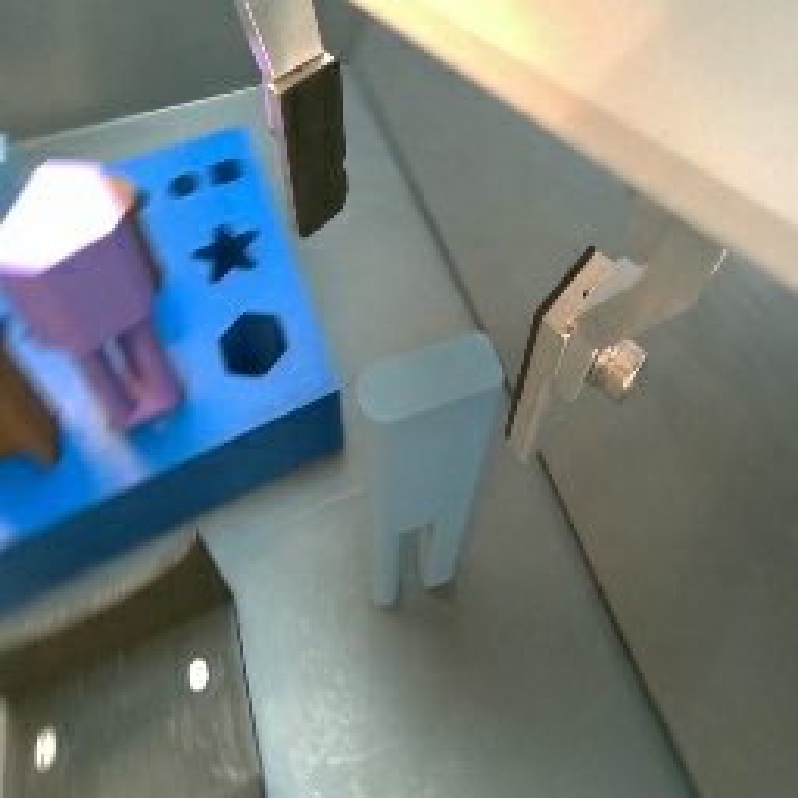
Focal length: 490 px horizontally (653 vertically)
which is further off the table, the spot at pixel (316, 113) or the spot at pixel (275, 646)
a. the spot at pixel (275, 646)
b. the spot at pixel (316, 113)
b
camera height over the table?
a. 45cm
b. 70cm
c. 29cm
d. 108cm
c
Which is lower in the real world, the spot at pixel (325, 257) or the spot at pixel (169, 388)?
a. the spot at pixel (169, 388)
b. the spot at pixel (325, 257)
b
